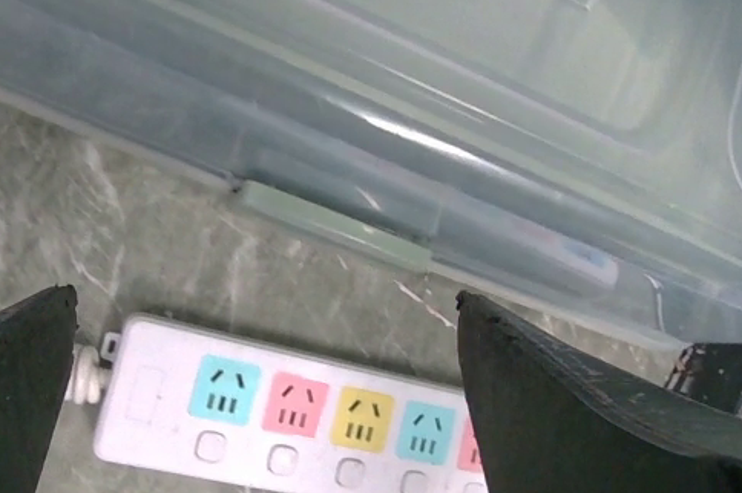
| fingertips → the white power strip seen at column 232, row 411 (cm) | 23.5 |
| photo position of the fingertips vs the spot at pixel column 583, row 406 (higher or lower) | higher |
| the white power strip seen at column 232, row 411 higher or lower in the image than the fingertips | lower |
